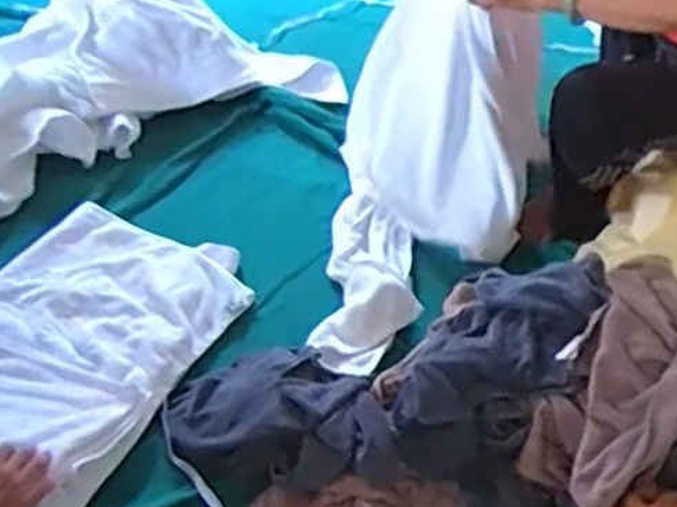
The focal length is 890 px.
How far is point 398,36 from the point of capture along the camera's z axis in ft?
4.92

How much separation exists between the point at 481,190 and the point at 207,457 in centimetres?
61.2

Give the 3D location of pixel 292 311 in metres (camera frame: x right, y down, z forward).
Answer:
(-0.071, 0.089, 1.363)

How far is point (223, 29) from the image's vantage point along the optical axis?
1933 mm

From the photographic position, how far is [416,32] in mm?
1466

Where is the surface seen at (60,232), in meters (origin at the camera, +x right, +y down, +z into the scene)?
(-0.467, -0.035, 1.471)

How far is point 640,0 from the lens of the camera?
116.6 centimetres

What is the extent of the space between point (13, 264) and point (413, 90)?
72.0 cm

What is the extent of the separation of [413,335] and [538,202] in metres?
0.40

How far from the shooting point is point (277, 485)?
108.3 cm

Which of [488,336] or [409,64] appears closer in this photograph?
[488,336]

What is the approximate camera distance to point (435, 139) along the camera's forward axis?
146.9cm

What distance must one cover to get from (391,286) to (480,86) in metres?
0.36

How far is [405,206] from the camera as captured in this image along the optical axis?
150.4 centimetres

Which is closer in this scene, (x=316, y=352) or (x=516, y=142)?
(x=316, y=352)

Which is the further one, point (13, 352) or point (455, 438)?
point (13, 352)

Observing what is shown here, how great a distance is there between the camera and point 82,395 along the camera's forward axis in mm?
1187

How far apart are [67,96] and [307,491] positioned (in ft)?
3.07

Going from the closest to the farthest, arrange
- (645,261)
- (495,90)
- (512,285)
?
(645,261), (512,285), (495,90)

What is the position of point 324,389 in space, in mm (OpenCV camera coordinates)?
(-18, 172, 1124)

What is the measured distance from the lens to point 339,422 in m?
1.10

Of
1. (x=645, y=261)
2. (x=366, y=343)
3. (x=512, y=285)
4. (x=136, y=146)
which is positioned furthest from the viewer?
(x=136, y=146)

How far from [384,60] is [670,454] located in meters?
0.84
